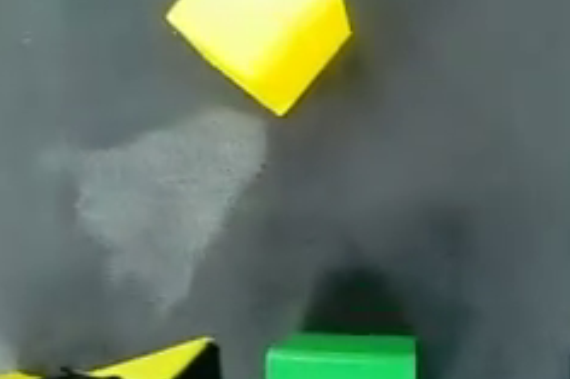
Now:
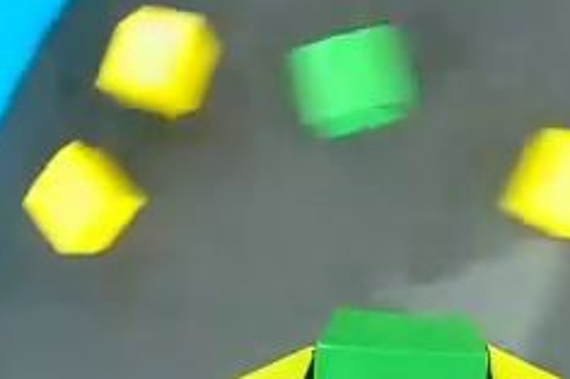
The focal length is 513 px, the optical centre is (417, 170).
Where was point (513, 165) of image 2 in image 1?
hidden
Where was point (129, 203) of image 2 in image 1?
out of view
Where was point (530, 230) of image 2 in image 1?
[206, 89]
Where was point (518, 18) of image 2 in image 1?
out of view
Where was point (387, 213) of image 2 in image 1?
[68, 53]
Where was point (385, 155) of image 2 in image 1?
out of view
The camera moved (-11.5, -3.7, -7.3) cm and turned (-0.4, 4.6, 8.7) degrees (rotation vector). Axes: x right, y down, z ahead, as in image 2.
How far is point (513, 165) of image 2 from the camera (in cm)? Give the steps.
In image 1: hidden, so can't triangulate
Depth by eye ≈ 20.2 cm
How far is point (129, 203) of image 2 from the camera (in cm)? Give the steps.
In image 1: out of view, so can't triangulate
Depth by eye ≈ 18.2 cm
